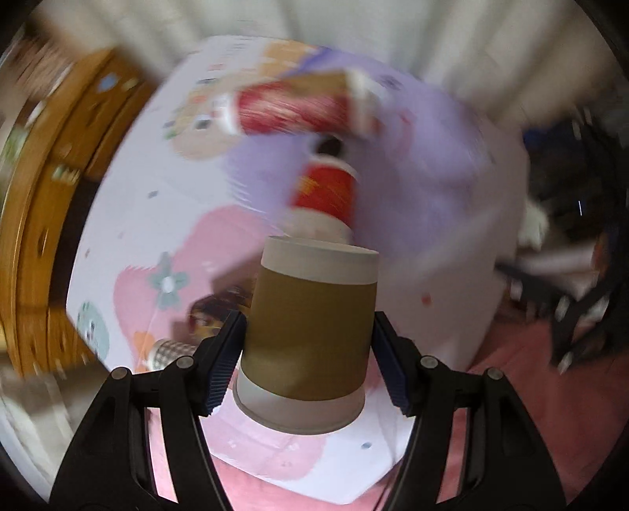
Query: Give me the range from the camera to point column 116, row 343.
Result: 0.283 meters.
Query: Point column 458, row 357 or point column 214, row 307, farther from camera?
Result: Point column 458, row 357.
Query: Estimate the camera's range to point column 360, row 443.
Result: 0.242 meters.
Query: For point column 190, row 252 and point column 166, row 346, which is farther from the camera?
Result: Point column 190, row 252.
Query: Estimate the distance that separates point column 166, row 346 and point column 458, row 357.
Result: 0.365 meters.
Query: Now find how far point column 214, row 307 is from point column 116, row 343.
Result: 0.261 meters.
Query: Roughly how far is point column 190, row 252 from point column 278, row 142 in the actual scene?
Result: 0.182 meters.
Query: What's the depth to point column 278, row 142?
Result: 0.289 meters.
